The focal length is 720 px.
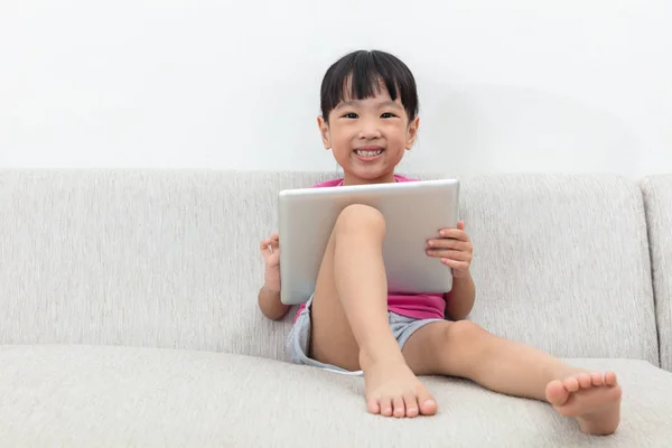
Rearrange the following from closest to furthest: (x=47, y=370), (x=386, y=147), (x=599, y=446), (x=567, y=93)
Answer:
(x=599, y=446)
(x=47, y=370)
(x=386, y=147)
(x=567, y=93)

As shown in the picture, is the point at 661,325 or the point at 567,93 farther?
the point at 567,93

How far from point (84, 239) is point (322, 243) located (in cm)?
59

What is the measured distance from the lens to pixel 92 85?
180 centimetres

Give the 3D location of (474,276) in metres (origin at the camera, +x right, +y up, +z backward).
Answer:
(0.30, -0.11, -1.57)

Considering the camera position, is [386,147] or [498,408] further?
[386,147]

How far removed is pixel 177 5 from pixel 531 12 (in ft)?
2.92

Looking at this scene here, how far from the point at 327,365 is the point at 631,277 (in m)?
0.70

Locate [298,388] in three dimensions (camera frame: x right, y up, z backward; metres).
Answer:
(-0.06, -0.25, -1.10)

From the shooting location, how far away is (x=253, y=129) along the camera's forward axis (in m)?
1.82

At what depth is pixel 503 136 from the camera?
1.84 m

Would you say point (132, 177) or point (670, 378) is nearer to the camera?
point (670, 378)

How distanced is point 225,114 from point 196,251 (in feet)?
1.36

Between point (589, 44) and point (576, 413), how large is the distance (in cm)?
117

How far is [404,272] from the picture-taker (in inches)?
52.6

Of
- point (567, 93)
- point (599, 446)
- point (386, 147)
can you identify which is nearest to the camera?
point (599, 446)

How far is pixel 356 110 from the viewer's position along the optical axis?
151 cm

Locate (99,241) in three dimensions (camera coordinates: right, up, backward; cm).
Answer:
(-51, -4, -156)

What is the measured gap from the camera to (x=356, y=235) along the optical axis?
1.17 metres

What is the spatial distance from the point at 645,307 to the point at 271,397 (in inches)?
35.7

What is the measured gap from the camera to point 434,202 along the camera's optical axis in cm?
123

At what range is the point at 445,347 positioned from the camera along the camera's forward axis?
1241mm

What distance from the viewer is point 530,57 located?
1.82m
